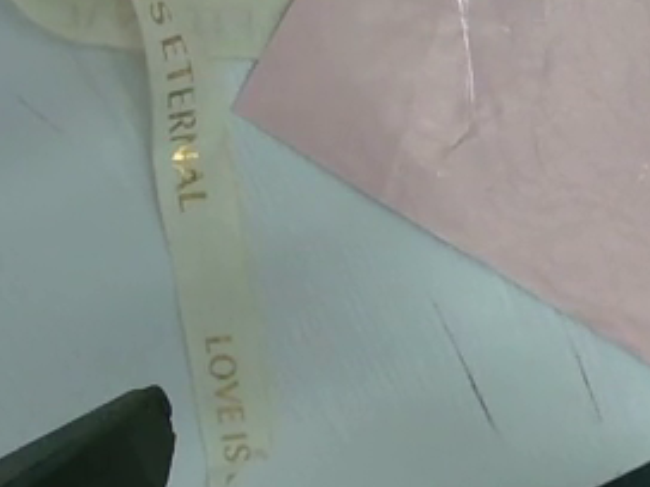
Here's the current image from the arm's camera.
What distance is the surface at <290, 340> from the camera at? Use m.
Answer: 0.343 m, roughly.
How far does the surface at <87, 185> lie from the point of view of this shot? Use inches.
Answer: Its depth is about 12.9 in.
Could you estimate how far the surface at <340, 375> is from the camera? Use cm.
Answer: About 34.7 cm from the camera.
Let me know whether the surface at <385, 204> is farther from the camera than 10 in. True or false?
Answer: True.
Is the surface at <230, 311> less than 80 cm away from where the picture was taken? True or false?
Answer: True.
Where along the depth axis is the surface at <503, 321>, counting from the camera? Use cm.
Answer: It's 34.5 cm away.
